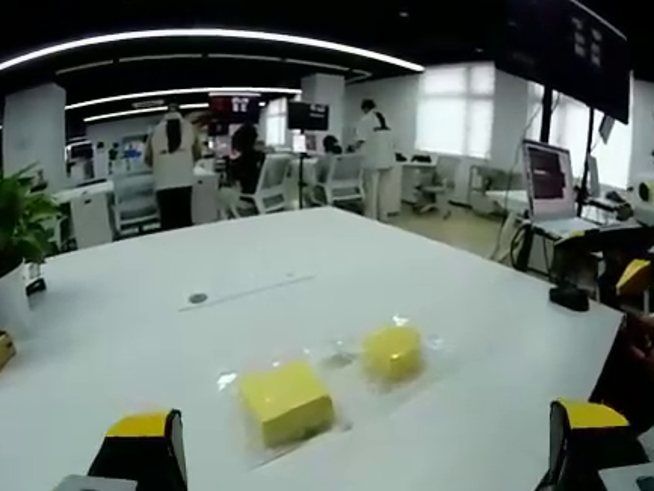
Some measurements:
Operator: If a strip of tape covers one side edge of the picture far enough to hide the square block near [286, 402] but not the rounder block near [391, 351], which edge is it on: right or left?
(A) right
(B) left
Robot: B
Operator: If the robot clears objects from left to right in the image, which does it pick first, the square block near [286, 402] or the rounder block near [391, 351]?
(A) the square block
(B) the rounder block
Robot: A
